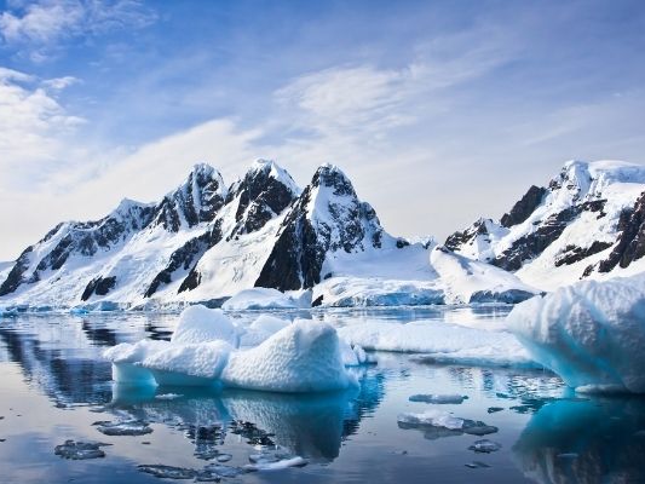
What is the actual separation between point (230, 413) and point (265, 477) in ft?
19.0

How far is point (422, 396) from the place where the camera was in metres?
17.7

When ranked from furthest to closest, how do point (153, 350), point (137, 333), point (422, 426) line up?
point (137, 333) > point (153, 350) > point (422, 426)

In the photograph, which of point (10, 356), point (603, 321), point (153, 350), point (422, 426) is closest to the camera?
point (422, 426)

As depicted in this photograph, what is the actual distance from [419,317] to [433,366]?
38.4 meters

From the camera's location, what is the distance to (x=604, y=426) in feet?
47.2

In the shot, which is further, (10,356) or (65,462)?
(10,356)

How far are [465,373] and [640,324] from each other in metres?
7.38

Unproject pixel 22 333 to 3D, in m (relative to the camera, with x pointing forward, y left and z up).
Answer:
(51.08, 22.20, -6.77)

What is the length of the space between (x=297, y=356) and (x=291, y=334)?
2.41 feet

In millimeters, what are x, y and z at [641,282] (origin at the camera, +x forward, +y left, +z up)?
(17914, -7808, -997)

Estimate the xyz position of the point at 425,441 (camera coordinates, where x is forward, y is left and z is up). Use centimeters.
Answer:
(1314, -188, -365)

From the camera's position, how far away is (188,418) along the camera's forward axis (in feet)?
51.3

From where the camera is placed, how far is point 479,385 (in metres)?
20.3

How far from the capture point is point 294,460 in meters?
11.6

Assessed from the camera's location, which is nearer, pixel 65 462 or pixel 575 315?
pixel 65 462

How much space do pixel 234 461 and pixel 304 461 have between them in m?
1.15

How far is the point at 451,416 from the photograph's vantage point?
1455 centimetres

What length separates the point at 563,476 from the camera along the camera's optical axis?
1096cm

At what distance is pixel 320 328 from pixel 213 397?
3508 millimetres

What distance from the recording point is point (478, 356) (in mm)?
25688

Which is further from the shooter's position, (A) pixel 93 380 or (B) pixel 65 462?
(A) pixel 93 380

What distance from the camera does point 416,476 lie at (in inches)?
423
